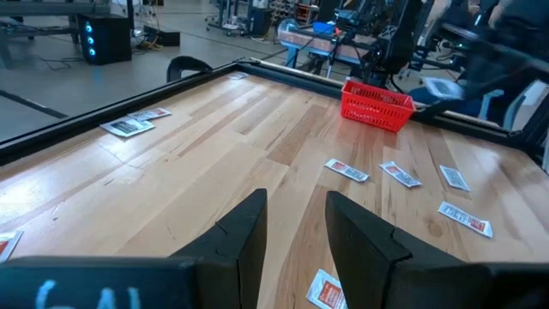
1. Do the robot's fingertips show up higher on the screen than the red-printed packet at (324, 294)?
yes
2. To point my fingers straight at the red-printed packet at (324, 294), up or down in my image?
down
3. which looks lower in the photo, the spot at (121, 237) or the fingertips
the spot at (121, 237)
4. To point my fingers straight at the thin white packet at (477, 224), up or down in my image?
down
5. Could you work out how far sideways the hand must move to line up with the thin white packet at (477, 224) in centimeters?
right by 25.4 cm
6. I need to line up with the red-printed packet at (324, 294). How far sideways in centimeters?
right by 3.1 cm
